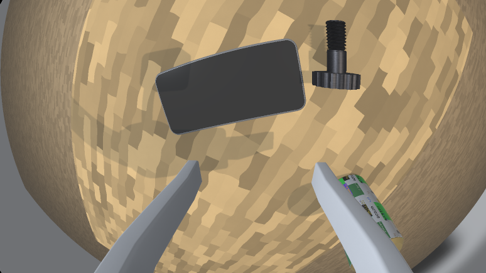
> Quick one: fingertip distance to the point at (108,172) in millimeters? Number only.
287
> From the wrist camera, does the bolt show up left or right of the gripper?
right
> image from the wrist: is it up or down to get on the bolt
up
> The phone sideways from the fingers: how far in millimeters?
25 to the left
> What tool-frame translation puts the tip on the point at (210,114) in millimeters?
50 to the left, 27 up, 69 forward
> Estimate how much forward motion is left before the fingertips draw level with the bolt. Answer in millimeters. Number only.
44
> Find the offset of the point at (241,21) from the fingertip point, expressed in the gripper frame. Answer in millimeters.
16 to the left, 126 up, 78 forward
